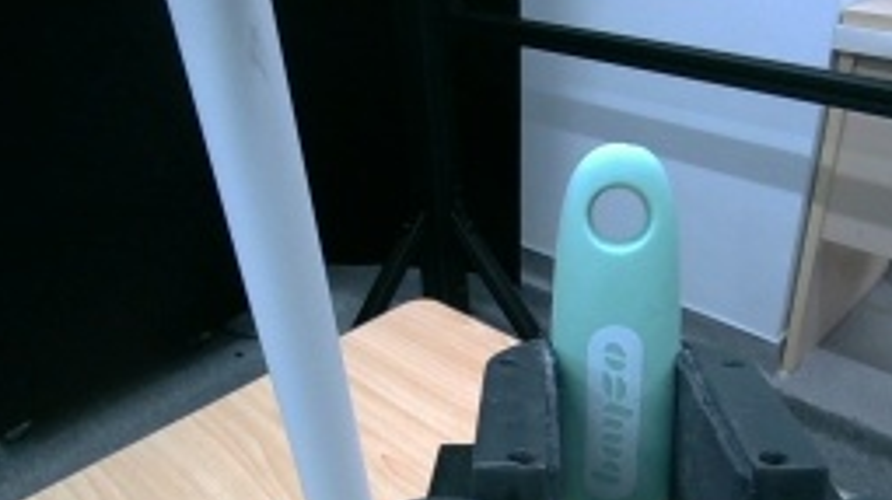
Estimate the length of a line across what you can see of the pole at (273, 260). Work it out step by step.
Real size ≈ 1.9 cm
Opposite edges: (238, 270), (319, 248)
Size in the image = √((319 − 238)² + (270 − 248)²) = 84 px
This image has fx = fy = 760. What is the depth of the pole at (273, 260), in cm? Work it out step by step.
Depth = focal length × real size / size in the image = 760 × 1.9 / 84 = 17.2 cm
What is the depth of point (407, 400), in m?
0.630
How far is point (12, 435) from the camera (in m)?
1.512
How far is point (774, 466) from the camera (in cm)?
7.4
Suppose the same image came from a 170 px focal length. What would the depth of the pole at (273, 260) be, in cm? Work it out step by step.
Depth = focal length × real size / size in the image = 170 × 1.9 / 84 = 3.8 cm
